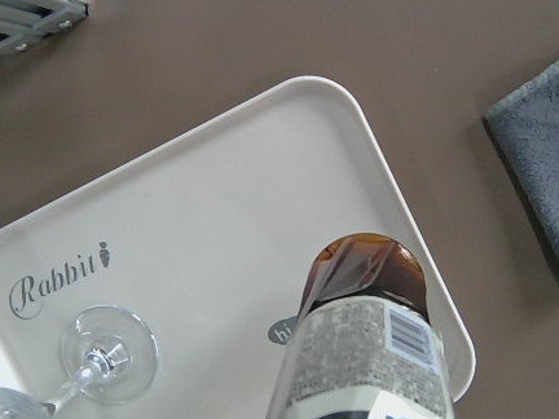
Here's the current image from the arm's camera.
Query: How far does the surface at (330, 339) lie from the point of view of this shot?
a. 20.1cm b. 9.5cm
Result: a
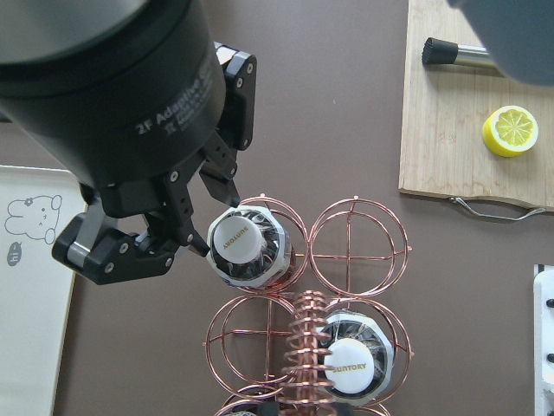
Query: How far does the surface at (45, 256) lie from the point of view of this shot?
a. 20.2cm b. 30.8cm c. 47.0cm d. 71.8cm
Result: c
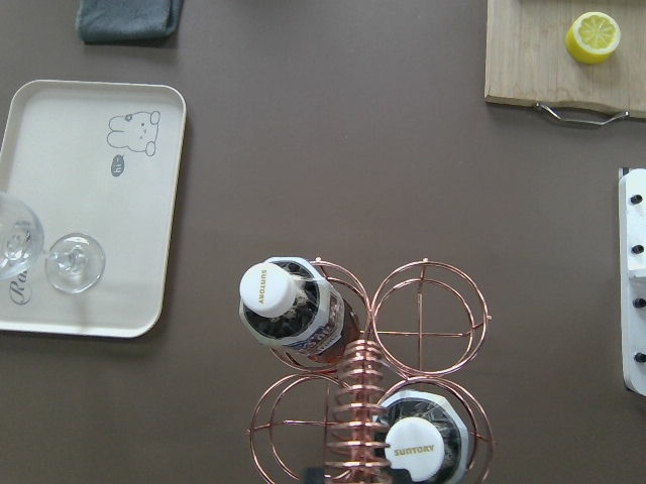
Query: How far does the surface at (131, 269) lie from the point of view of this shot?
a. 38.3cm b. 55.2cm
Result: b
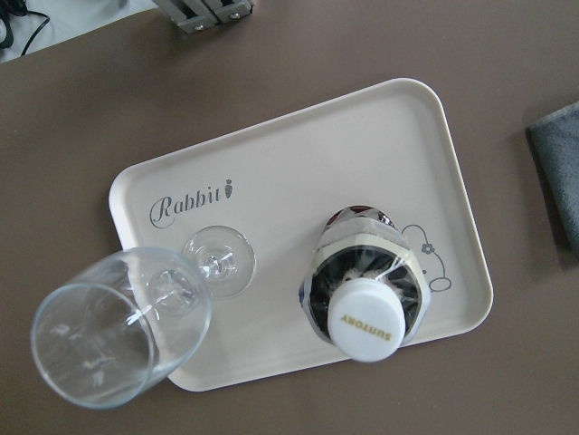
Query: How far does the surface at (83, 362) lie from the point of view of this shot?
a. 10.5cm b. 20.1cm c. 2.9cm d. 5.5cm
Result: b
